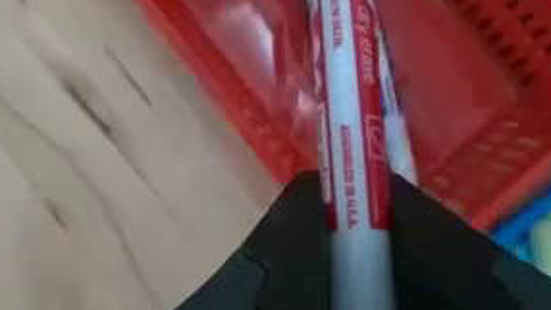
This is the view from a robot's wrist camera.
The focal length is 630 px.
Q: For this image, is the spot at pixel x=122, y=91 less than 10 centimeters away from the camera?
A: No
Q: Give me the depth of the spot at pixel x=426, y=289. Round it. Reply in plain English.
A: The camera is 7 centimeters from the spot at pixel x=426, y=289.
Q: Depth to the spot at pixel x=126, y=295, please. Round it. Reply in plain English.
A: The camera is 25 centimeters from the spot at pixel x=126, y=295.
Q: What's the 3D distance the spot at pixel x=232, y=172 to the spot at pixel x=426, y=289? Round it. Reply in plain English.
A: 19 centimeters or so.
Q: Which is closer to the camera if you compare the spot at pixel x=232, y=172 and the spot at pixel x=365, y=212? Reply in plain English.
A: The spot at pixel x=365, y=212 is closest.
Q: what depth is the spot at pixel x=313, y=230 at
Round it. Reply in plain English.
A: I'd estimate 8 centimeters.
